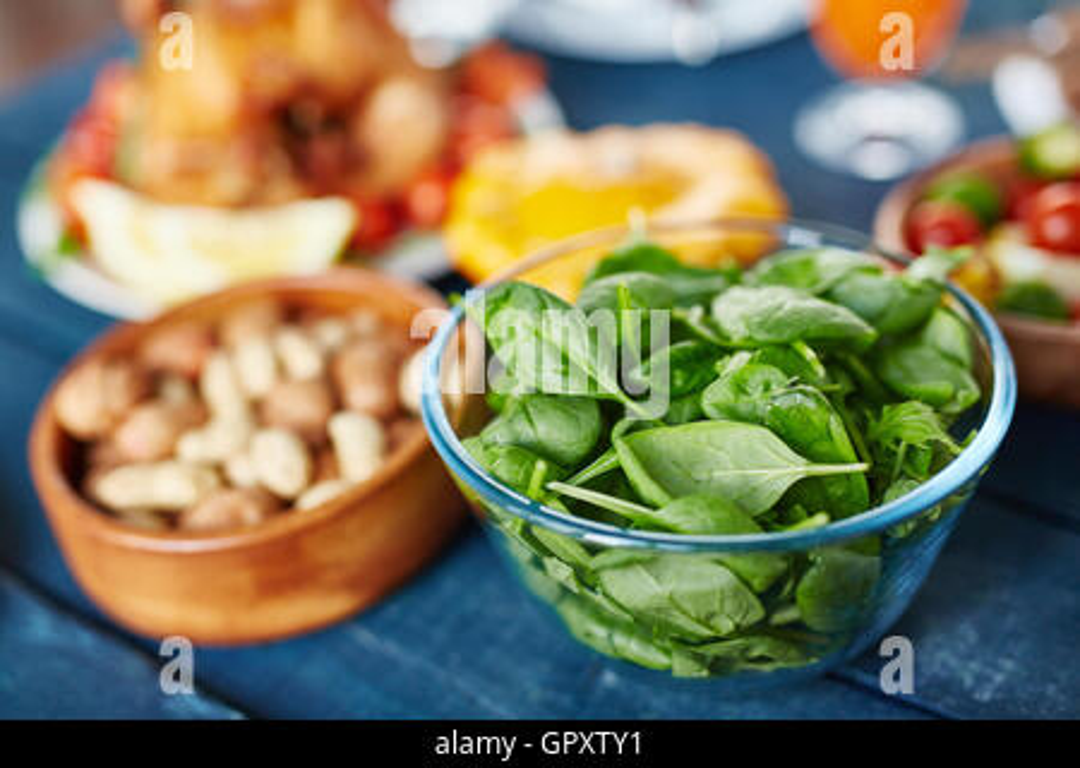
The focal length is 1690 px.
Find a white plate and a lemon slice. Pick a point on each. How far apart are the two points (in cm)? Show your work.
White plate: pixel (128, 303), depth ≈ 80.8 cm
Lemon slice: pixel (205, 241), depth ≈ 83.2 cm
Gap in the image plane ≈ 4.5 cm
Depth gap = 83.2 - 80.8 = 2.4 cm
Distance = sqrt(gap in the image plane^2 + depth gap^2) = sqrt(4.5^2 + 2.4^2) = 5.1 cm
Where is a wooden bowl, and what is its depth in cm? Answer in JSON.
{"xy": [279, 548], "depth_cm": 61.7}
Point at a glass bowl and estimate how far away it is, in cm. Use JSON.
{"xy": [778, 620], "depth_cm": 54.1}
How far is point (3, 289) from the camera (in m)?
0.865
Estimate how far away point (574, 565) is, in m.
0.539
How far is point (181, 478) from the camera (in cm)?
64.9
